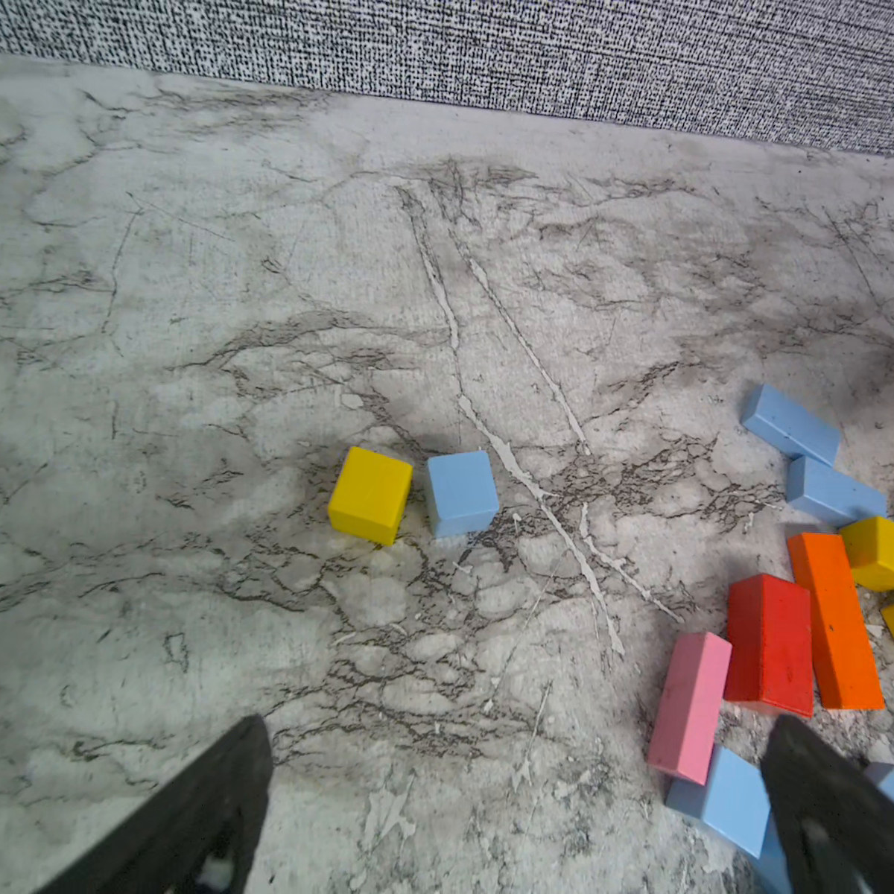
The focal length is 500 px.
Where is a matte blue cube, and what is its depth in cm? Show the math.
Location: (460, 476)
Edges: (429, 498), (495, 488)
Size in pixels = sqrt((495 - 429)**2 + (498 - 488)**2) = 67 px
True size ~ 3.1 cm
Distance from the camera = focal length * true size / size in pixels = 500 * 3.1 / 67 = 23.1 cm
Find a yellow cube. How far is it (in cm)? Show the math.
Location: (371, 489)
Edges: (336, 485), (405, 506)
Size in pixels = sqrt((405 - 336)**2 + (506 - 485)**2) = 72 px
True size ~ 3.1 cm
Distance from the camera = focal length * true size / size in pixels = 500 * 3.1 / 72 = 21.5 cm
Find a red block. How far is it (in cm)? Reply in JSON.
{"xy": [769, 606], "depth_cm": 24.7}
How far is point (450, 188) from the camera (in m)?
0.336
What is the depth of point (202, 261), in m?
0.269
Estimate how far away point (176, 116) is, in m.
0.300
